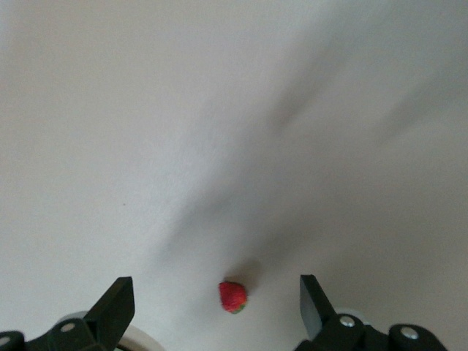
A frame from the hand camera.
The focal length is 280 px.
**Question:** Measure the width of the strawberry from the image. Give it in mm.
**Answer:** Around 33 millimetres

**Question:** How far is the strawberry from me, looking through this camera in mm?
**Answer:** Around 328 millimetres

